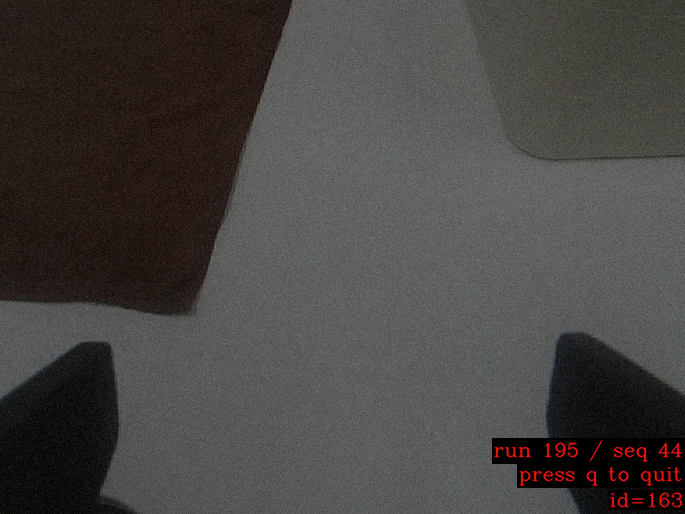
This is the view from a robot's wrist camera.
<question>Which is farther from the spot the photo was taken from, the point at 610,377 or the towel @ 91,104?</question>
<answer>the towel @ 91,104</answer>
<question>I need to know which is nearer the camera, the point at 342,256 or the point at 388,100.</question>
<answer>the point at 342,256</answer>
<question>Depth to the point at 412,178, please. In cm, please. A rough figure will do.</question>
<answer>47 cm</answer>
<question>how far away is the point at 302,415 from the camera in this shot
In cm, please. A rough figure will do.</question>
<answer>37 cm</answer>
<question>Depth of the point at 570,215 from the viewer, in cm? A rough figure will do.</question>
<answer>45 cm</answer>
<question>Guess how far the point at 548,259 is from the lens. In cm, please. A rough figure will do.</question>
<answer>43 cm</answer>
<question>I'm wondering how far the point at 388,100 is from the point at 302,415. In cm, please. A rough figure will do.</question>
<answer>26 cm</answer>
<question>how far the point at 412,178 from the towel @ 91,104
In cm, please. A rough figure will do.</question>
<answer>25 cm</answer>
